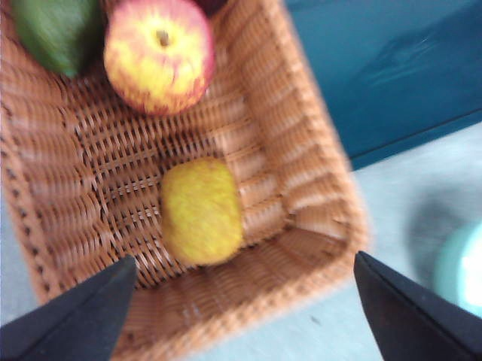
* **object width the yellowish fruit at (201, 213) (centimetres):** 5.0
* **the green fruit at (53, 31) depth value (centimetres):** 21.3
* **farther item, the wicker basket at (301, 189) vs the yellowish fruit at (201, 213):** wicker basket
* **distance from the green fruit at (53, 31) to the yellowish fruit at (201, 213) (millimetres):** 146
